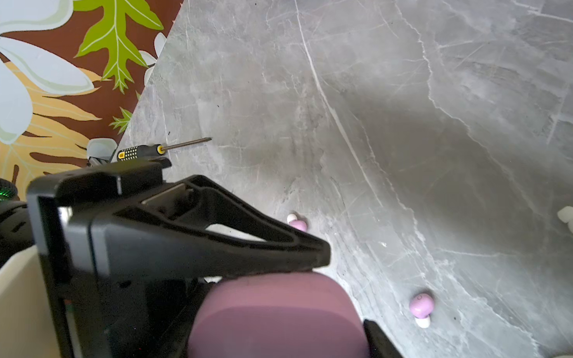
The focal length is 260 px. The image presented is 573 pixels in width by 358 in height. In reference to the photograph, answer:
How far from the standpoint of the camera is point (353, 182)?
294 millimetres

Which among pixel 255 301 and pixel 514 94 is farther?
pixel 514 94

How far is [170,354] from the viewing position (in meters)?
0.077

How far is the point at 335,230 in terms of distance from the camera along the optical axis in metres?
0.292

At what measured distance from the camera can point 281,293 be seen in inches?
3.33

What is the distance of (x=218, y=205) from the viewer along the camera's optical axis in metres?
0.132

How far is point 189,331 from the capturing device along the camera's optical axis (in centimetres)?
8.8

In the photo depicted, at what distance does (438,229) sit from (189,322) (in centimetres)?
23.7

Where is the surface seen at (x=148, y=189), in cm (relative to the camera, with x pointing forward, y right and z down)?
(11.9, -6.5, 0.5)

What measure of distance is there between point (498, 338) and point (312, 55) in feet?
1.085

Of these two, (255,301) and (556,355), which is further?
(556,355)

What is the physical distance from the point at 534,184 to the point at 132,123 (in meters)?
0.572

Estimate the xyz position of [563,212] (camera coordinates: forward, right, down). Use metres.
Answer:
(0.214, 0.214, 0.025)

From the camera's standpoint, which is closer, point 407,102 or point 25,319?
point 25,319

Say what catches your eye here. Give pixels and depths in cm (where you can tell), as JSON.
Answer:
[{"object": "screwdriver", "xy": [142, 152]}, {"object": "counter", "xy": [465, 78], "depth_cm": 26.8}, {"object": "lilac case", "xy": [279, 341], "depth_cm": 8.2}, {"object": "lilac bud", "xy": [421, 305], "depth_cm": 23.6}]

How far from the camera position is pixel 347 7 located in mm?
338

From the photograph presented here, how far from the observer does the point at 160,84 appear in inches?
18.56

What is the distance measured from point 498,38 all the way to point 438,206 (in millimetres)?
158
